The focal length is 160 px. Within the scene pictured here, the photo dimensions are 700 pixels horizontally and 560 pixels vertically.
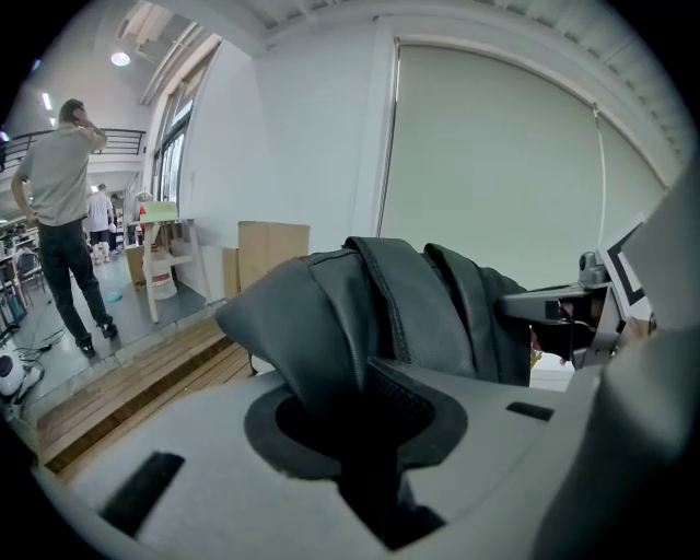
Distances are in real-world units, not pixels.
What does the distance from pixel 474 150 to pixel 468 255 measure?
64.3 cm

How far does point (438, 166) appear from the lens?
788 mm

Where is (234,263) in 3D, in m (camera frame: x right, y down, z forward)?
(-0.958, -0.130, 1.203)

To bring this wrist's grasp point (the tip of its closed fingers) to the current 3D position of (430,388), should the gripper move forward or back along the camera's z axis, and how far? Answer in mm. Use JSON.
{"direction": "back", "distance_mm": 49}

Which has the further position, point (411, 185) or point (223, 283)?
point (223, 283)

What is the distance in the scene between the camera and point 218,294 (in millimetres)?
1278

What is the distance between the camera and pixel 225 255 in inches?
48.57

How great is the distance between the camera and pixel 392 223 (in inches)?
38.39

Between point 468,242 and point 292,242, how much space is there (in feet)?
3.566

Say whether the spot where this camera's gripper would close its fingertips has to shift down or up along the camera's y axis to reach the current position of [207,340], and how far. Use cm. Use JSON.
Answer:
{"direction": "down", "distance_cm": 40.0}

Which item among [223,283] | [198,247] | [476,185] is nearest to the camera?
[476,185]

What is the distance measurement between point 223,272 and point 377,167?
4.884 feet

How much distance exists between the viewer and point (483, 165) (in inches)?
27.20

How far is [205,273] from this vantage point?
3.762ft

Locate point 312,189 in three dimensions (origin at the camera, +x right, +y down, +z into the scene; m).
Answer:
(-0.220, -0.520, 0.881)

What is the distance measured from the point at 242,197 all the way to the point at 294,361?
1.429 meters

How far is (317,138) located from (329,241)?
62.4cm

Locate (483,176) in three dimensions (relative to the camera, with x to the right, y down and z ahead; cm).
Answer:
(78.1, -59.7, 71.1)

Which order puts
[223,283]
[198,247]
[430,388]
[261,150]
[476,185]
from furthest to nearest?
[223,283], [198,247], [261,150], [476,185], [430,388]

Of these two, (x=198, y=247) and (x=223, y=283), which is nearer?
(x=198, y=247)

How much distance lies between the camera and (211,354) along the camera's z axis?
2.956 feet

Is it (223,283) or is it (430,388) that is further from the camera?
(223,283)

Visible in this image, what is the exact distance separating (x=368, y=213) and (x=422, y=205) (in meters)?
0.367

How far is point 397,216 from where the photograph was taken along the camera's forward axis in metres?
0.952

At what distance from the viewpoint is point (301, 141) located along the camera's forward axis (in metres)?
0.810

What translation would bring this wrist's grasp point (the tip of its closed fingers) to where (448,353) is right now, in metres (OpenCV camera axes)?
(0.062, 0.000, -0.009)

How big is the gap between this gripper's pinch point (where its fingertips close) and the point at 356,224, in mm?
799
